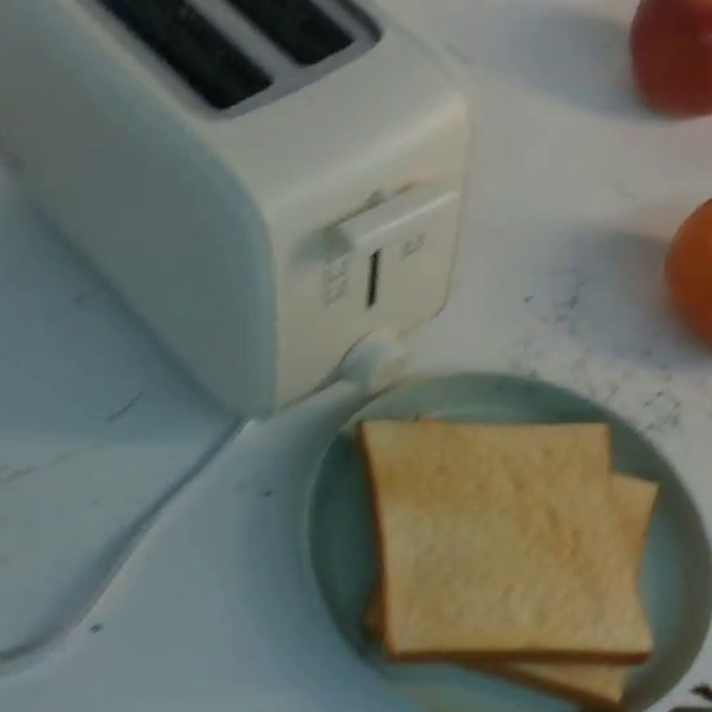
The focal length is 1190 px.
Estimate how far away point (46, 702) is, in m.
0.47
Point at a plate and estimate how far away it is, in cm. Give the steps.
Pixel: (461, 695)
Endpoints: (310, 488), (710, 622)
Size in the image = √((710 − 310)² + (622 − 488)²) = 422 px
Real size ≈ 18.0 cm
Depth = focal length × real size / size in the image = 1190 × 18.0 / 422 = 50.8 cm
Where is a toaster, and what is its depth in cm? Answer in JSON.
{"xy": [226, 136], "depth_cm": 41.7}
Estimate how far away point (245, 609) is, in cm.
50.0
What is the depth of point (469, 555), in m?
0.49
